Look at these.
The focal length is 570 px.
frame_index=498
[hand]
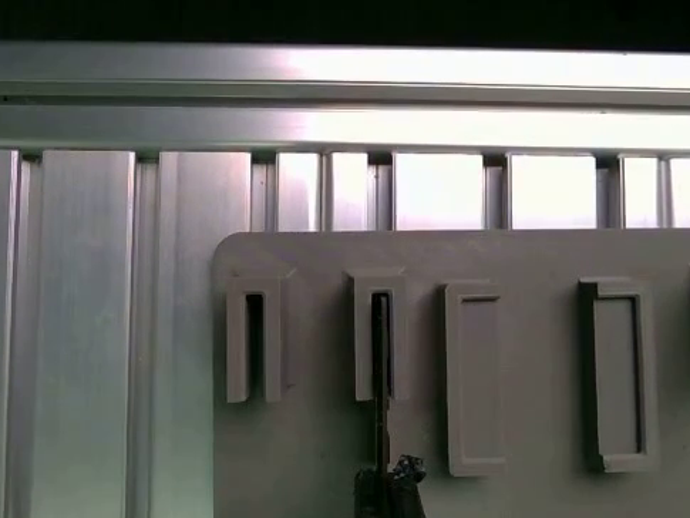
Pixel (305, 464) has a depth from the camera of 183 mm.
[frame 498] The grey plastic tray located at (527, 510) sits 185 mm from the camera.
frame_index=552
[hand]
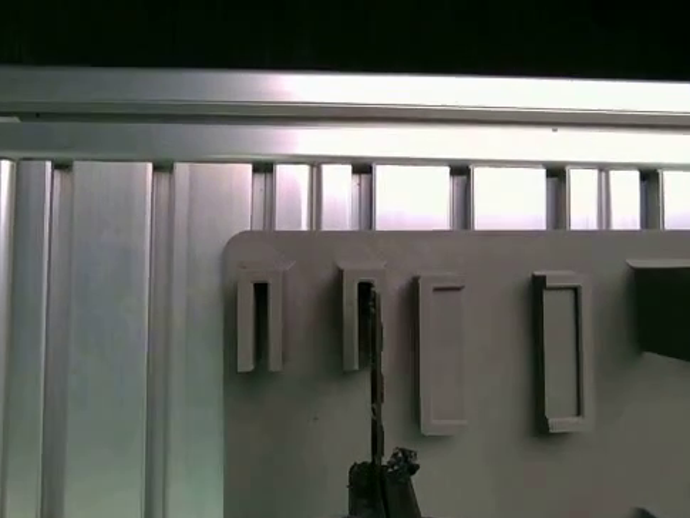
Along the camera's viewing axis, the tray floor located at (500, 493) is 219 mm out.
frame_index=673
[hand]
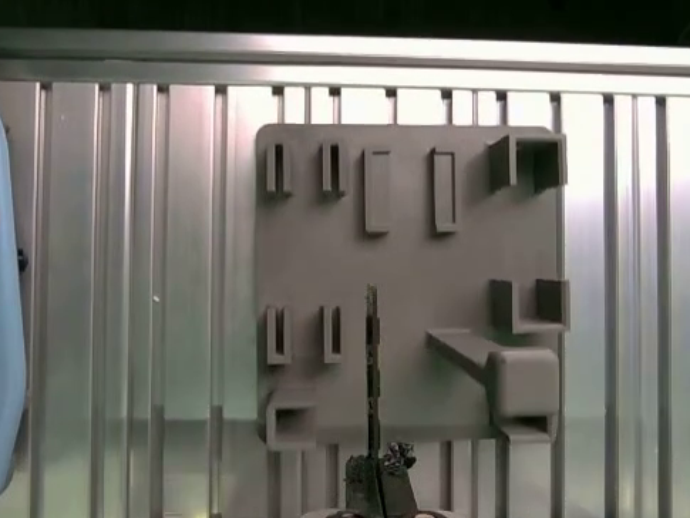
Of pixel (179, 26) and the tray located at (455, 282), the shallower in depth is the tray located at (455, 282).
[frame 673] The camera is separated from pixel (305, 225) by 381 mm.
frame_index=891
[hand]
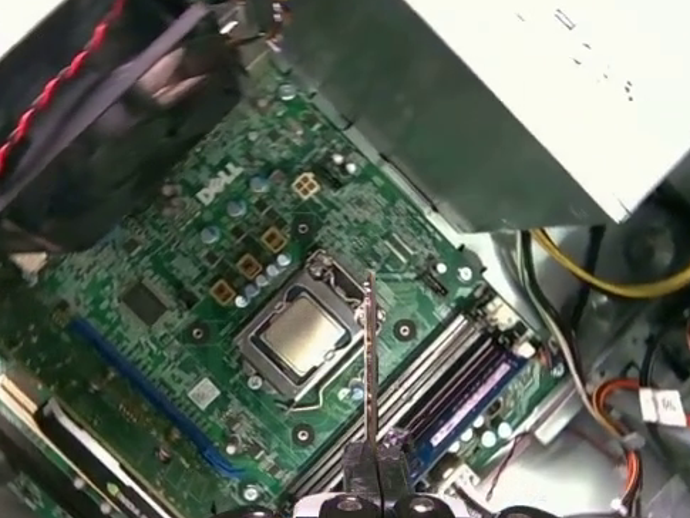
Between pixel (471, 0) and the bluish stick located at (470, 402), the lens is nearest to pixel (471, 0).
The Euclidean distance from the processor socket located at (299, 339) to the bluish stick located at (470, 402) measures 91 mm.
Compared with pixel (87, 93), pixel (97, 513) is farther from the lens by 135 mm.
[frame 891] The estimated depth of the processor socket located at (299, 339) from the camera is 286 mm.
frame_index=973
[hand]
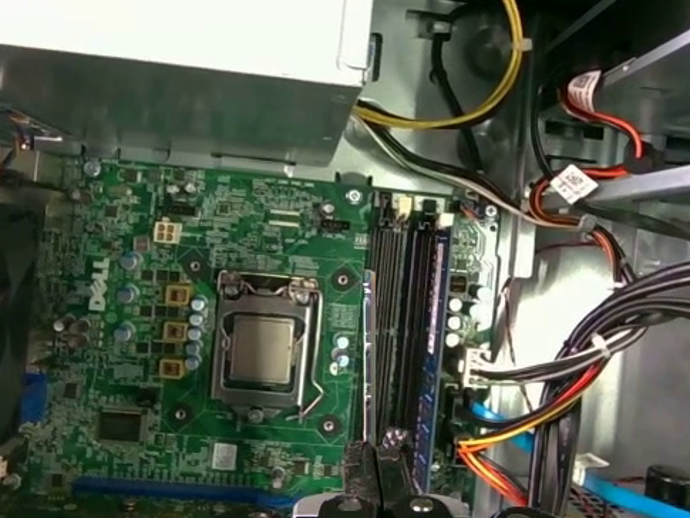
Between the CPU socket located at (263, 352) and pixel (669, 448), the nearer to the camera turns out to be the CPU socket located at (263, 352).
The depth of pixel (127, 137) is 261 mm.
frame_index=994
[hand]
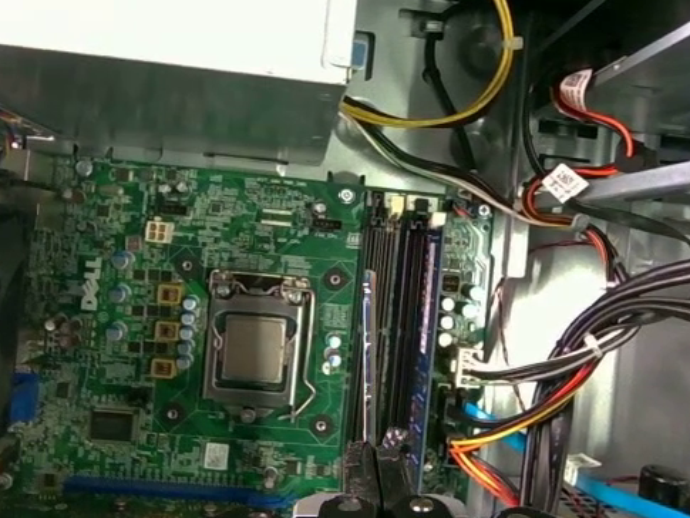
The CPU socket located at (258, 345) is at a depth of 282 mm.
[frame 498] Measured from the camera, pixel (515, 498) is 185 mm away.
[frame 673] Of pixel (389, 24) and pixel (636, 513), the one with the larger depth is pixel (389, 24).
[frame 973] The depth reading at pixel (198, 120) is 211 mm.
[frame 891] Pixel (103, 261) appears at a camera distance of 282 mm.
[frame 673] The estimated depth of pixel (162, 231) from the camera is 381 mm.
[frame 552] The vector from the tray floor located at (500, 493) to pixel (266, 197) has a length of 147 mm.
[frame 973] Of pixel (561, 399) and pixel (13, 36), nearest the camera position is pixel (13, 36).
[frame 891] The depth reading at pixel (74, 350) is 251 mm.
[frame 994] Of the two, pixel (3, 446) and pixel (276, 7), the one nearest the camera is pixel (276, 7).
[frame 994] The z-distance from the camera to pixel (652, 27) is 204 mm.
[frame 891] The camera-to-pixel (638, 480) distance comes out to 277 mm.
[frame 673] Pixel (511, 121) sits 396 mm from the camera.
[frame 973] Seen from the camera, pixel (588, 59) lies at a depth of 239 mm.
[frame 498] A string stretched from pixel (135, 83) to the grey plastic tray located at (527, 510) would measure 191 mm.
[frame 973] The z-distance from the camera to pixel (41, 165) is 257 mm.
